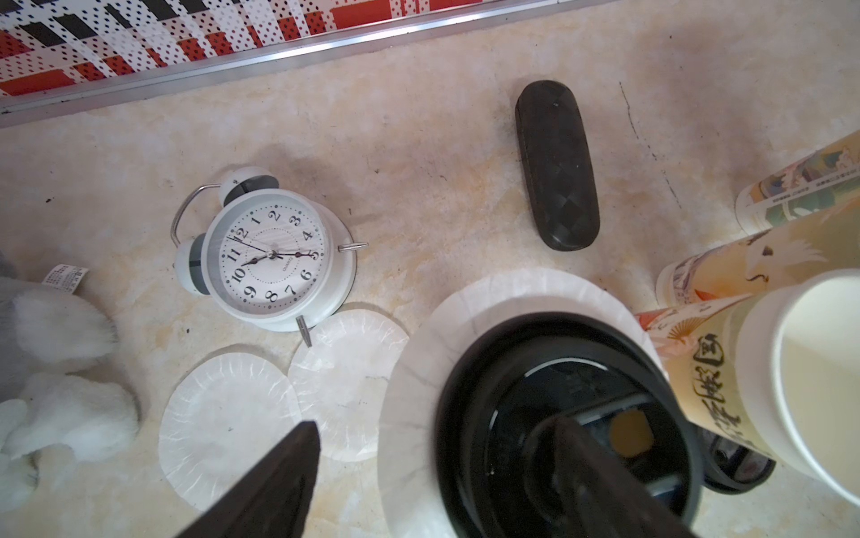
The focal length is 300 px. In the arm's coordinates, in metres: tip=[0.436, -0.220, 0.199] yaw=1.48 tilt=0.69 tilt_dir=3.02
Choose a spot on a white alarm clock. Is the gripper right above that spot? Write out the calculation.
White alarm clock: at (270, 260)
Where the gripper would land: (434, 433)
Offset right in the image ≈ -0.131 m
Offset up in the image ≈ 0.085 m
Image right, in the arm's axes = (cos(yaw), sin(yaw)) = (cos(1.48), sin(1.48)) = (0.091, 0.996)
Image up, in the arm's axes = (-sin(yaw), cos(yaw)) = (-0.996, 0.091)
Move = offset right * image right + offset up * image up = -0.131 * (0.091, 0.996) + 0.085 * (-0.996, 0.091) = (-0.097, -0.123) m
Target = tip + move = (0.436, -0.220) + (-0.097, -0.123) = (0.339, -0.343) m
Distance to move = sqrt((-0.097)^2 + (-0.123)^2) = 0.157 m
Lined up (within 0.02 m)? 0.157 >= 0.02, so no
